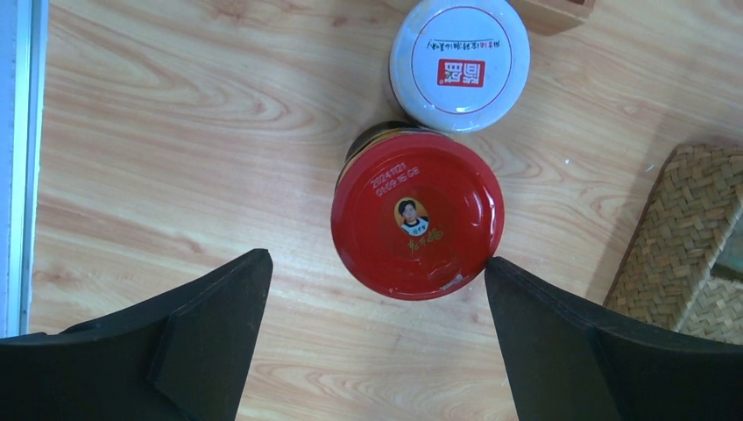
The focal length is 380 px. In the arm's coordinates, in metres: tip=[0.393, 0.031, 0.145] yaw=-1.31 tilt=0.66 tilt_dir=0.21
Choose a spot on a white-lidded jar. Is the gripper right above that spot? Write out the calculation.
White-lidded jar: at (458, 64)
Where the gripper would land: (376, 261)
Gap right in the image ≈ 0.034 m
Gap up in the image ≈ 0.079 m
Image right, in the arm's axes = (cos(yaw), sin(yaw)) = (cos(-1.31), sin(-1.31)) = (0.258, -0.966)
Image up, in the arm's axes = (-sin(yaw), cos(yaw)) = (0.966, 0.258)
Move = gap right × image right + gap up × image up = 0.034 × (0.258, -0.966) + 0.079 × (0.966, 0.258) = (0.085, -0.012) m
Target = tip + move = (0.393, 0.031) + (0.085, -0.012) = (0.478, 0.019) m
Distance to move = √(0.085² + (-0.012)²) = 0.086 m
Lined up (within 0.02 m)? 0.086 ≥ 0.02, so no
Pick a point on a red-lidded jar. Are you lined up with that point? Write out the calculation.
Red-lidded jar: at (418, 216)
Where the gripper would land: (376, 261)
Gap right in the image ≈ 0.015 m
Gap up in the image ≈ 0.019 m
Image right, in the arm's axes = (cos(yaw), sin(yaw)) = (cos(-1.31), sin(-1.31)) = (0.258, -0.966)
Image up, in the arm's axes = (-sin(yaw), cos(yaw)) = (0.966, 0.258)
Move = gap right × image right + gap up × image up = 0.015 × (0.258, -0.966) + 0.019 × (0.966, 0.258) = (0.022, -0.010) m
Target = tip + move = (0.393, 0.031) + (0.022, -0.010) = (0.415, 0.021) m
Distance to move = √(0.022² + (-0.010)²) = 0.024 m
Lined up (within 0.02 m)? 0.024 ≥ 0.02, so no
